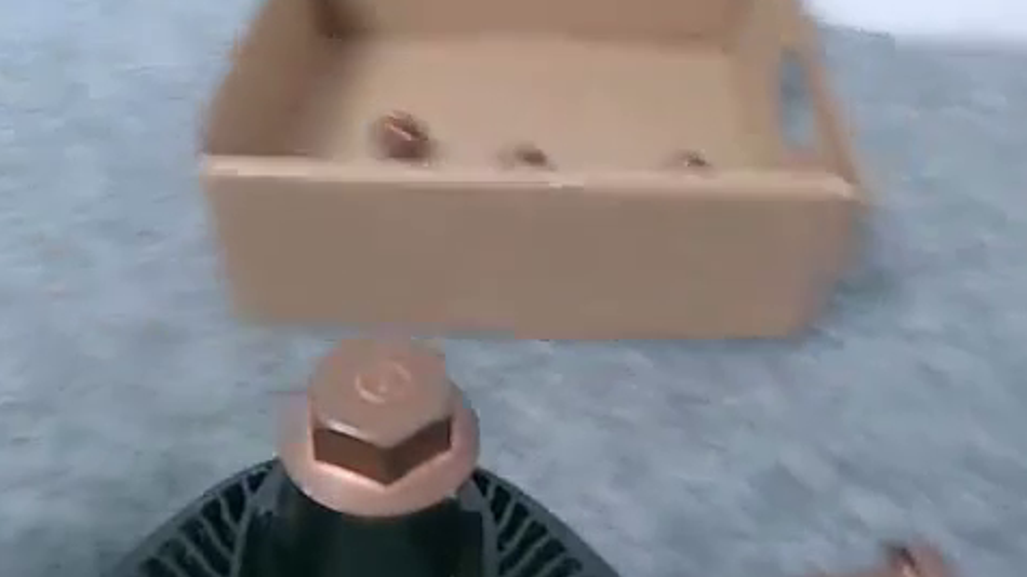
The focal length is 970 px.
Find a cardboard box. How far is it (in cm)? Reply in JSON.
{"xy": [619, 39], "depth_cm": 44.0}
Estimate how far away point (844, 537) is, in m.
0.271
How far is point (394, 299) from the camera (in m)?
0.315
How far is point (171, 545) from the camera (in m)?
0.105
